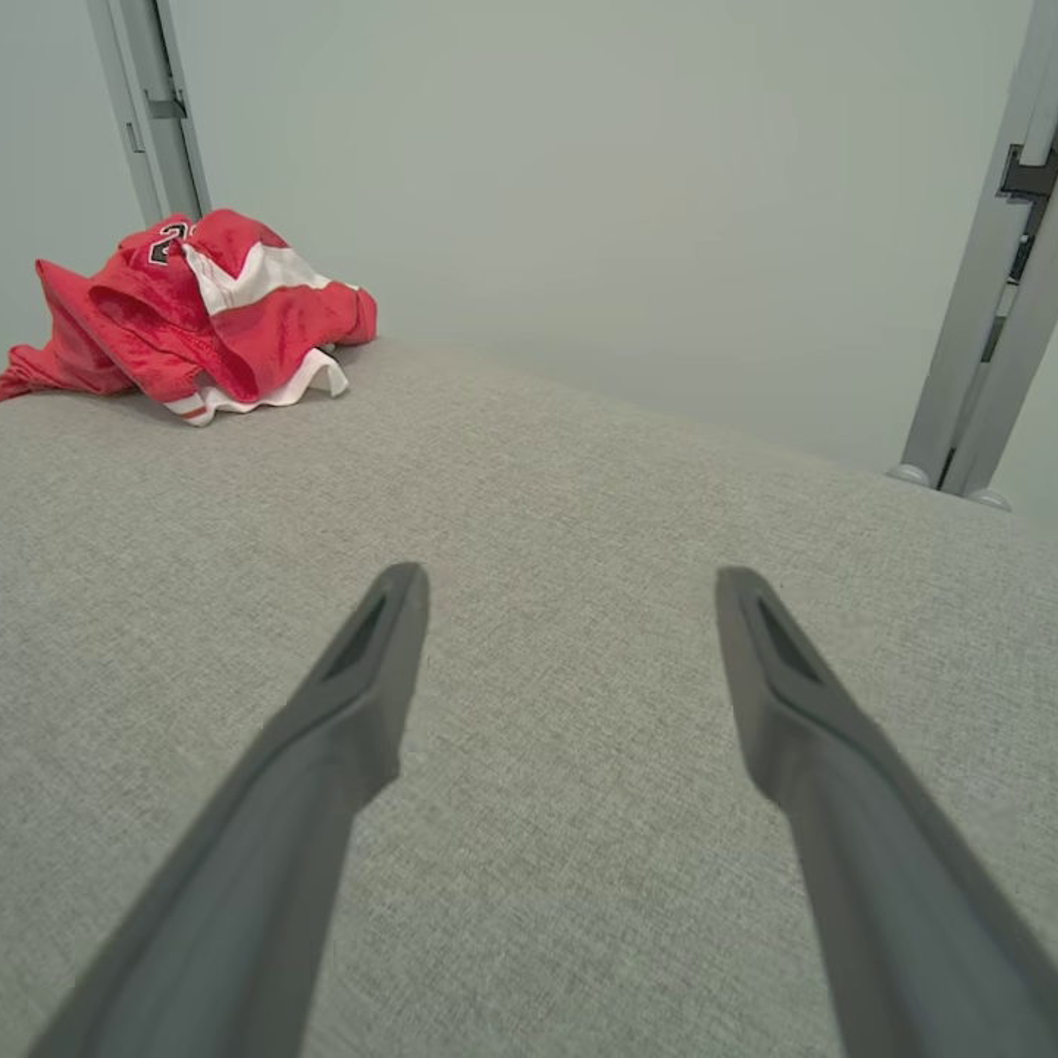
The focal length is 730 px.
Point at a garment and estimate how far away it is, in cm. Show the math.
Position in the image: (185, 312)
Edge pixels: (45, 296), (374, 338)
Size in pixels = √((374 − 45)² + (338 − 296)²) = 332 px
Actual size ≈ 21.0 cm
Depth = focal length × actual size ÷ size in pixels = 730 × 21.0 ÷ 332 = 46.2 cm
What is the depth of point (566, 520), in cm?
32.3
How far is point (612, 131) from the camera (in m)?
0.666
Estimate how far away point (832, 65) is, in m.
0.549
